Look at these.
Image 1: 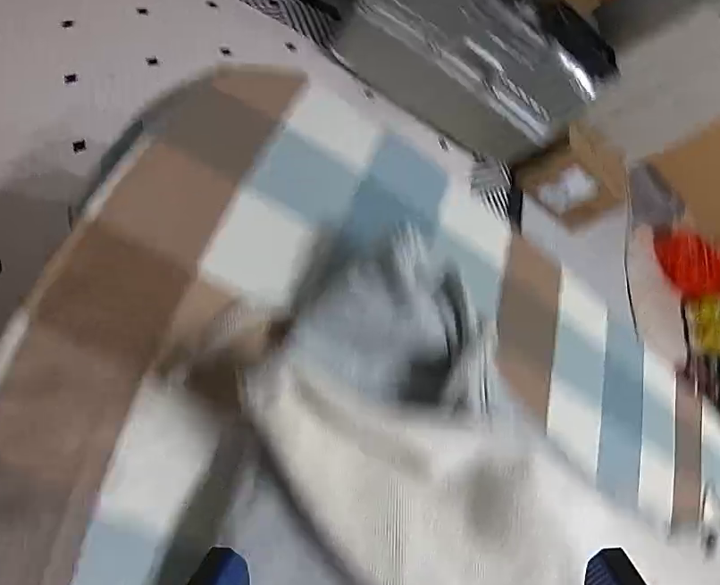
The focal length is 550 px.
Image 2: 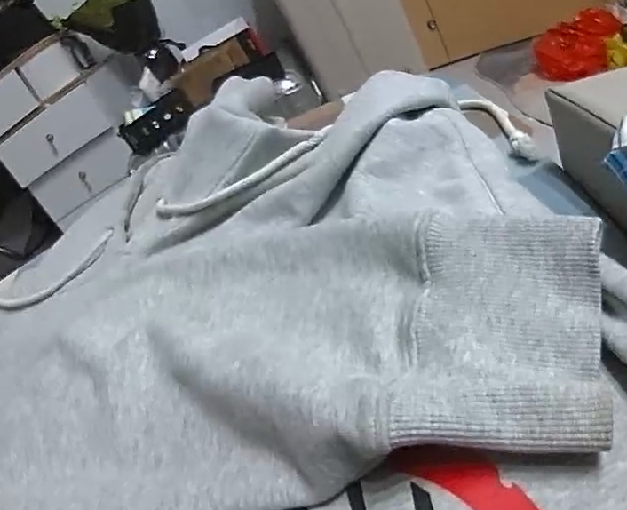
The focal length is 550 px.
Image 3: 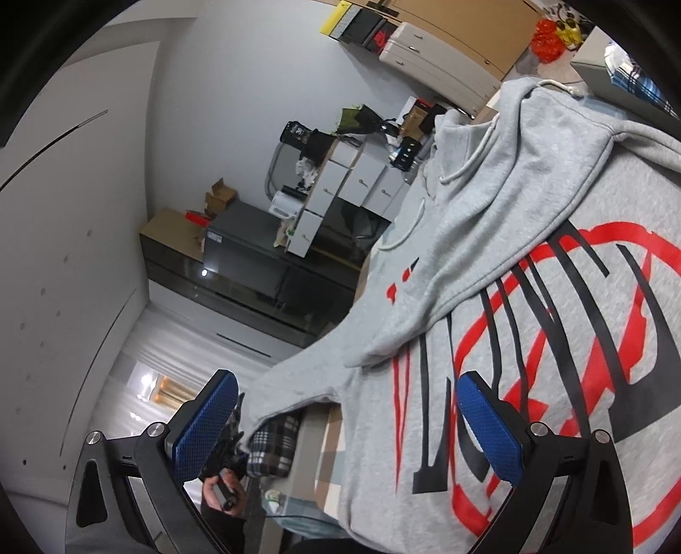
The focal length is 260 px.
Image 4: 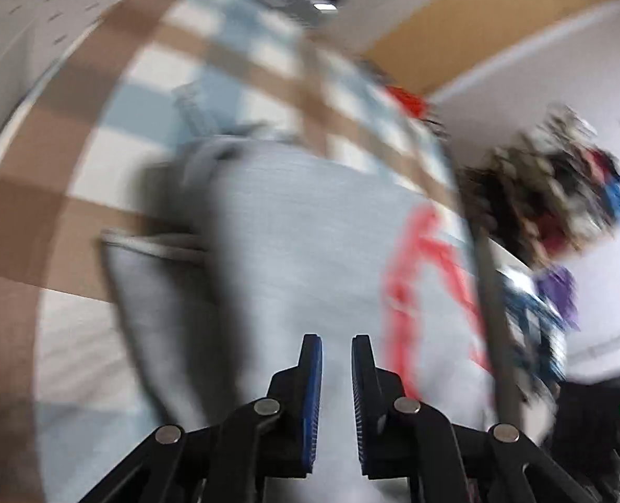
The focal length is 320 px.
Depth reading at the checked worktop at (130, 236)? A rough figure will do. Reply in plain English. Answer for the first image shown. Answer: The distance from the camera to the checked worktop at (130, 236) is 279 mm.
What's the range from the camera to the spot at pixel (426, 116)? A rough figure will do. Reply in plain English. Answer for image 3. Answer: Measured from the camera, the spot at pixel (426, 116) is 1001 mm away.
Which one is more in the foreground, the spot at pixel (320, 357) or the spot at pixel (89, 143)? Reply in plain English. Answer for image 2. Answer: Measured from the camera, the closer of the spot at pixel (320, 357) and the spot at pixel (89, 143) is the spot at pixel (320, 357).
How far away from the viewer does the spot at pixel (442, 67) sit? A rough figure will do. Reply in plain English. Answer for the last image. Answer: The depth of the spot at pixel (442, 67) is 1919 mm.
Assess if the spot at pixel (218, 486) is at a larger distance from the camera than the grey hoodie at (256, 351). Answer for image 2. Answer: no
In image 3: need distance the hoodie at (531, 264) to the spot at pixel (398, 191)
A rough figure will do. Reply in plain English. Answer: As the crow flies, the hoodie at (531, 264) to the spot at pixel (398, 191) is 1464 mm.
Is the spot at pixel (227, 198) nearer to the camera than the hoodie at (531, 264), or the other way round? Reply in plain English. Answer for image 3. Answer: In the depth comparison of the hoodie at (531, 264) and the spot at pixel (227, 198), the closer one is the hoodie at (531, 264).
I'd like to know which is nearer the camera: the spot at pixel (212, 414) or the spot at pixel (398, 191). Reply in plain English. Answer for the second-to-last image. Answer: Measured from the camera, the closer of the spot at pixel (212, 414) and the spot at pixel (398, 191) is the spot at pixel (212, 414).
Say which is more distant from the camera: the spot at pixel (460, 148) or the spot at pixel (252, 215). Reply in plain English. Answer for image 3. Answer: Between the spot at pixel (460, 148) and the spot at pixel (252, 215), the object deeper in the scene is the spot at pixel (252, 215).
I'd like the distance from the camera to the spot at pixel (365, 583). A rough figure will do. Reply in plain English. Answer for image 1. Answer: The distance from the camera to the spot at pixel (365, 583) comes out to 239 mm.
